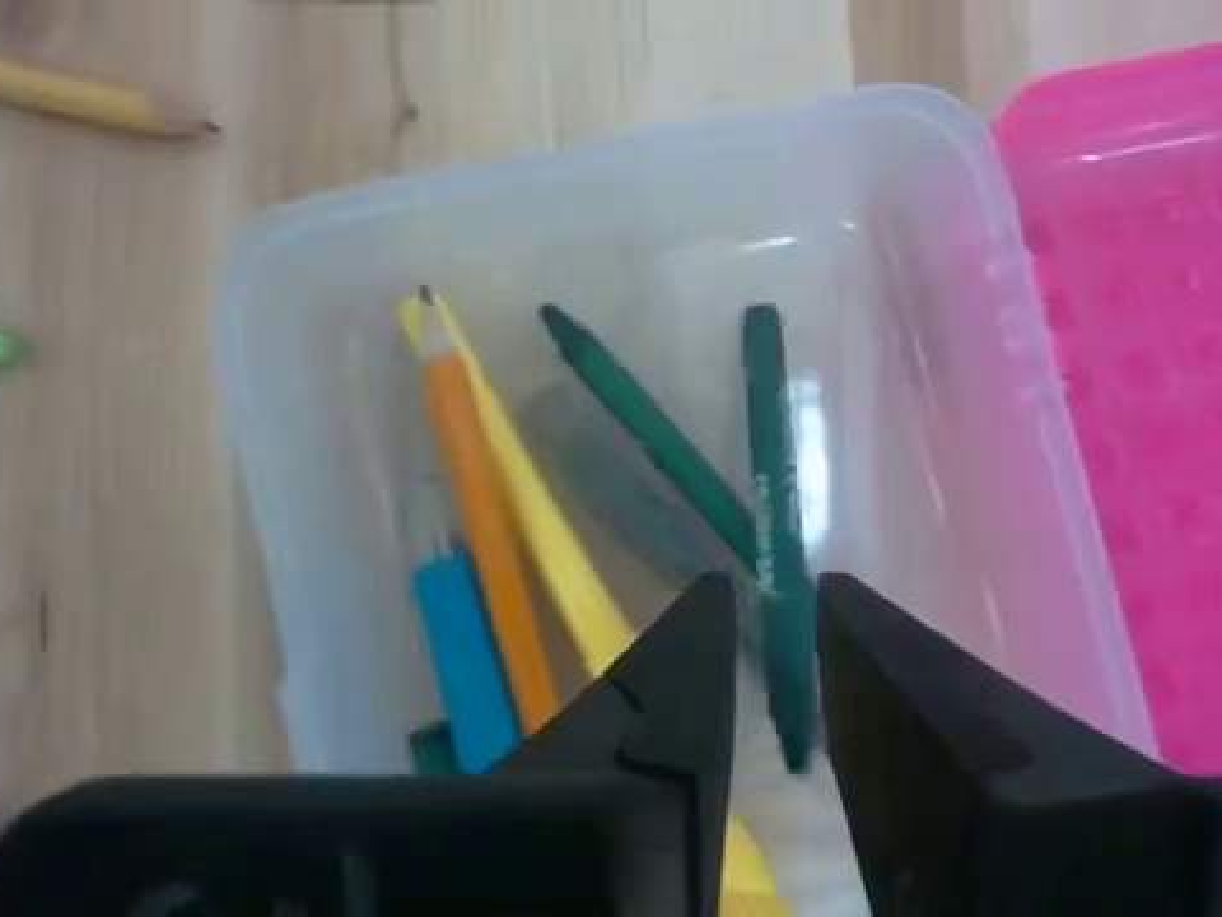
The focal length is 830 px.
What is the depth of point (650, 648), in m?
0.08
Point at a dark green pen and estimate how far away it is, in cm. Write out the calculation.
Position in the image: (602, 373)
Edges: (542, 307), (755, 544)
Size in pixels = √((755 − 542)² + (544 − 307)²) = 319 px
Physical size ≈ 6.3 cm
Distance = focal length × physical size / size in pixels = 830 × 6.3 / 319 = 16.4 cm
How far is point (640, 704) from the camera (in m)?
0.07
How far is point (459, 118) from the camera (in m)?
0.17
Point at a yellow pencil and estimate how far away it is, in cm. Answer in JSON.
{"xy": [103, 103], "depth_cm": 15.8}
